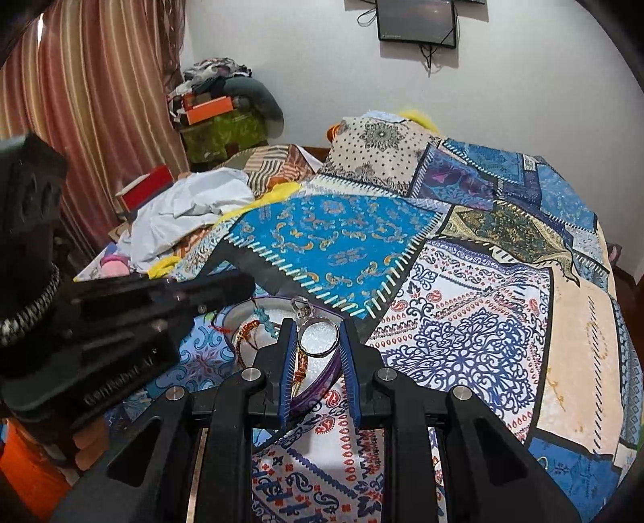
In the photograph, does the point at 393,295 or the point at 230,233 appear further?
the point at 230,233

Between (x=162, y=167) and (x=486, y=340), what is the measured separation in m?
1.262

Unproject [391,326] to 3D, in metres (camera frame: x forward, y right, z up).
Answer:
(0.213, 0.070, -0.054)

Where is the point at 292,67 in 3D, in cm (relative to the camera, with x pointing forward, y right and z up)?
(118.9, -13.4, 124.4)

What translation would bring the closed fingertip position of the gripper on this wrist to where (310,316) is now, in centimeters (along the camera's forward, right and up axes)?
(7.2, -0.4, -0.4)

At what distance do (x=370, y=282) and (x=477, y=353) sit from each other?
0.428ft

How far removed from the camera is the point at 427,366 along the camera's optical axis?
0.492 feet

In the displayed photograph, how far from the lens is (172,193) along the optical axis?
0.717 meters

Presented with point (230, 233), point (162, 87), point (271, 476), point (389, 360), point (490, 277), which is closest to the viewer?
point (271, 476)

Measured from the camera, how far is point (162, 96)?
1.184 meters

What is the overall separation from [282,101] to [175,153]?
0.821 meters

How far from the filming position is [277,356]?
0.090 metres

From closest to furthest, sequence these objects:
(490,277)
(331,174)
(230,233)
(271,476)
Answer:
(271,476)
(490,277)
(230,233)
(331,174)

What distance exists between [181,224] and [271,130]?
1.318m

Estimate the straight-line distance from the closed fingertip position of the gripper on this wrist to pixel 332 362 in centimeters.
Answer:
4.8

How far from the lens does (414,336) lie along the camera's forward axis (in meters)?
0.199

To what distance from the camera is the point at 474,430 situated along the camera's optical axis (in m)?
0.048

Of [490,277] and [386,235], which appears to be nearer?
[490,277]

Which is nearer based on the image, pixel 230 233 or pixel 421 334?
pixel 421 334

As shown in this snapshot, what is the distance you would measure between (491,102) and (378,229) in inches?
49.07

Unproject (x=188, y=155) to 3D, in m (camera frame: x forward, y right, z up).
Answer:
(1.483, -0.894, 0.788)

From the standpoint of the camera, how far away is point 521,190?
434 mm

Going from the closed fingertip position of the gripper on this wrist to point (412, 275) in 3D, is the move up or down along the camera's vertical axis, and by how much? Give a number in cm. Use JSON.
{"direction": "up", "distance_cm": 2.7}

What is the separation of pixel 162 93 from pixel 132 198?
3.193ft

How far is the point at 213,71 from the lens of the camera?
1.115 metres

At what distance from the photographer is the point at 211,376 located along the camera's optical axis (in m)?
0.184

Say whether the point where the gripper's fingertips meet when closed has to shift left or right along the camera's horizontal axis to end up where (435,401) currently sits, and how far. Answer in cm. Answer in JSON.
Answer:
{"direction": "right", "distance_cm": 3.9}
